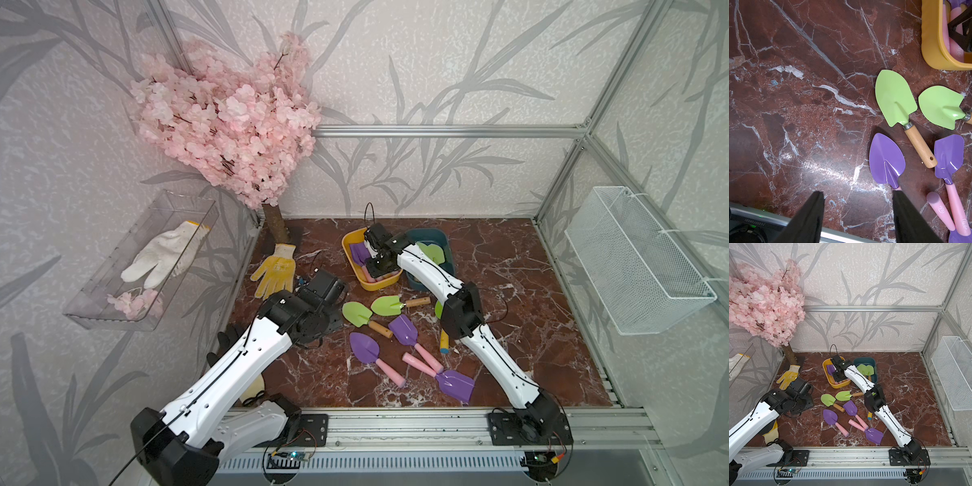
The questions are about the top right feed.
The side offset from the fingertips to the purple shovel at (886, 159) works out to 57 mm to the right.
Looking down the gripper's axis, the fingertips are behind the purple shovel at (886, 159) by 141 mm.
